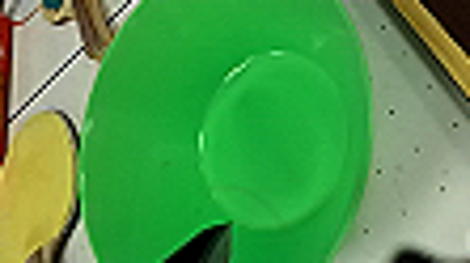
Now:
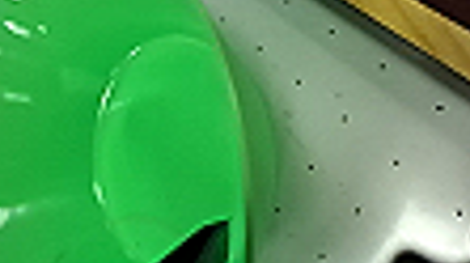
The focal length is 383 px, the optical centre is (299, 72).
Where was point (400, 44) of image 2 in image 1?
out of view
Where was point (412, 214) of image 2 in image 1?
out of view
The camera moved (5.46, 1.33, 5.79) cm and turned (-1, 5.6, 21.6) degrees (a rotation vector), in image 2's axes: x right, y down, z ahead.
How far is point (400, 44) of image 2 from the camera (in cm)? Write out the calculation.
Match in image 1: out of view, so can't triangulate
Estimated depth ≈ 14.1 cm
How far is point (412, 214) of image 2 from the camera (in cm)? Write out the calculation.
Match in image 1: out of view, so can't triangulate
Estimated depth ≈ 13.7 cm
